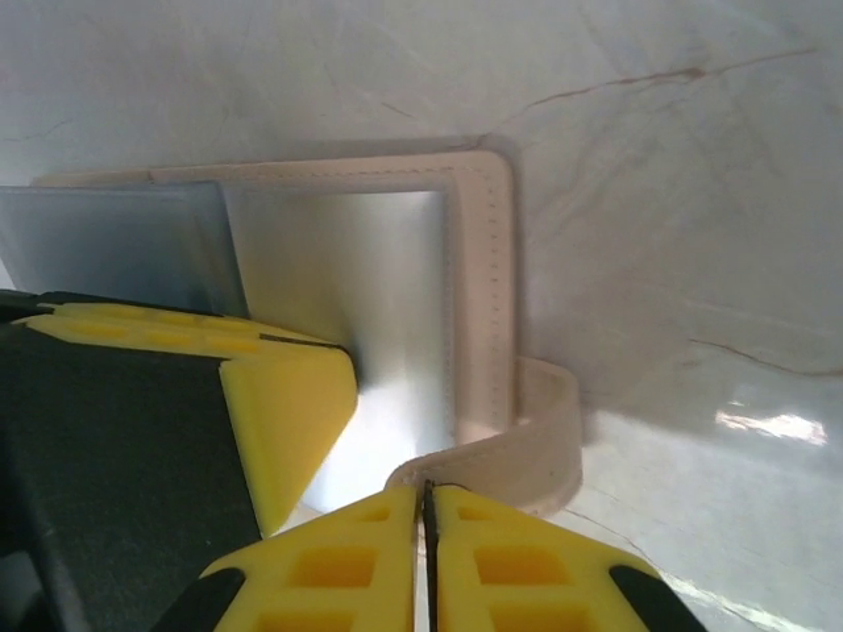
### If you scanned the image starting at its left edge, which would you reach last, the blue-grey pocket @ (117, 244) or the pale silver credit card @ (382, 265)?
The pale silver credit card

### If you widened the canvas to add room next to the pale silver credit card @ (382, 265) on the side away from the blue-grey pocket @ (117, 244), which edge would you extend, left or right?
Right

